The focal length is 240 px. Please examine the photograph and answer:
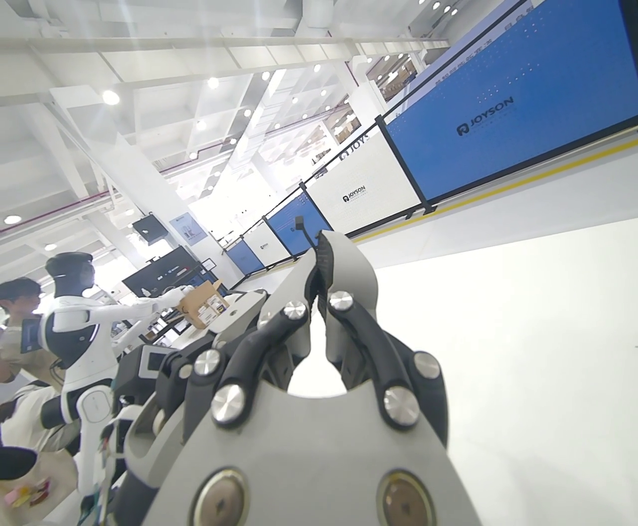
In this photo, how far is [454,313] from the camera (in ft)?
1.21

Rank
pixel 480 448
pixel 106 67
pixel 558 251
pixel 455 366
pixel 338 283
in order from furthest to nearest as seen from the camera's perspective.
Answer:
pixel 106 67, pixel 558 251, pixel 455 366, pixel 480 448, pixel 338 283

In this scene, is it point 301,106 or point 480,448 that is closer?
point 480,448

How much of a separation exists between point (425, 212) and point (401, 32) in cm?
589.0

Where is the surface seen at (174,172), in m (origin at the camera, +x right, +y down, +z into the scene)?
(-3.470, -1.892, 5.162)

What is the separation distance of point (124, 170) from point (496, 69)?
4881 millimetres

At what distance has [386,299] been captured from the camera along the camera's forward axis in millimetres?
523

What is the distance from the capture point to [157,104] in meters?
4.04

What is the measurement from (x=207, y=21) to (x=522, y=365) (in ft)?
18.35

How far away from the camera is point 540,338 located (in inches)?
10.41

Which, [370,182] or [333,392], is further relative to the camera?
[370,182]

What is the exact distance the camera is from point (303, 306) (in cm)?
8.8

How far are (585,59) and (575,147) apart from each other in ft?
1.73

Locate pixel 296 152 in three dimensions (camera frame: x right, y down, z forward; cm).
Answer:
(-71.9, -282.3, 626.6)

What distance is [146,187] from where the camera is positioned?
3775mm

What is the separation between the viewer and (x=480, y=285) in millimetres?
383

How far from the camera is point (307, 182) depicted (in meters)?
3.04

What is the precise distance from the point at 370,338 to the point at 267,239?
4.20 metres

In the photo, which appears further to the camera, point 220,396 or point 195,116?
point 195,116

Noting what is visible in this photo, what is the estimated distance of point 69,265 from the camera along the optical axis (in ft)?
4.12

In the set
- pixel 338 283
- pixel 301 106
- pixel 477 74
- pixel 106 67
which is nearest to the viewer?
pixel 338 283

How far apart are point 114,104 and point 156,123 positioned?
75.2 cm

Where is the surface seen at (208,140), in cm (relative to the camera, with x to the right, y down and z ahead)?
(-269.6, -265.4, 520.9)
